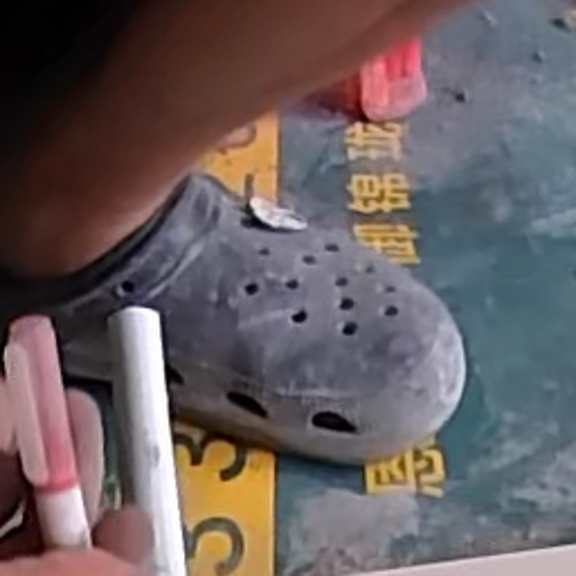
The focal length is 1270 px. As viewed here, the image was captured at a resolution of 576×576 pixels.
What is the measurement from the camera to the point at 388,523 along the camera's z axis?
52.3 cm

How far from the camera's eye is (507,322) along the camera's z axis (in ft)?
1.965

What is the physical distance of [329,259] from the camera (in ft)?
1.876

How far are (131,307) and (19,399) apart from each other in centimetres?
20.2

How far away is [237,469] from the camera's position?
543 millimetres

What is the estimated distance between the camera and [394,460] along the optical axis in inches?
21.44

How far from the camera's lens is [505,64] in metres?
0.758

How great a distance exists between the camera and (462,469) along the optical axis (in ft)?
1.779

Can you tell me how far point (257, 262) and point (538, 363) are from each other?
141mm

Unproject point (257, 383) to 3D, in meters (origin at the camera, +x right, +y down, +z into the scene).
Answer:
(-0.013, 0.040, 0.533)

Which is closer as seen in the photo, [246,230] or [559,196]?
[246,230]

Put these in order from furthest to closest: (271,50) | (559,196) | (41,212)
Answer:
(559,196), (41,212), (271,50)

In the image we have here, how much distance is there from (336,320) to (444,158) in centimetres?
18.9

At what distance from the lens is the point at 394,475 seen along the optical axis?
21.30 inches

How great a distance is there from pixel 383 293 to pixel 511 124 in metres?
0.209

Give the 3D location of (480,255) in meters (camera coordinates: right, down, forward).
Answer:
(0.096, -0.016, 0.632)

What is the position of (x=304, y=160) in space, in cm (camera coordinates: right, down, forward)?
(0.9, -7.0, 69.5)

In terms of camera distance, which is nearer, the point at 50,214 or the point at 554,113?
the point at 50,214

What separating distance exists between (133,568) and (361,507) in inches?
7.94

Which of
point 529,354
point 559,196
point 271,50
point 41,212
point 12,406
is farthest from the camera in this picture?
point 559,196

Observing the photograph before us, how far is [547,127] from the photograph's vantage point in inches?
28.13

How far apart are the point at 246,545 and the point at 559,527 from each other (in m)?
0.126

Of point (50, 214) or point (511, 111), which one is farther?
point (511, 111)
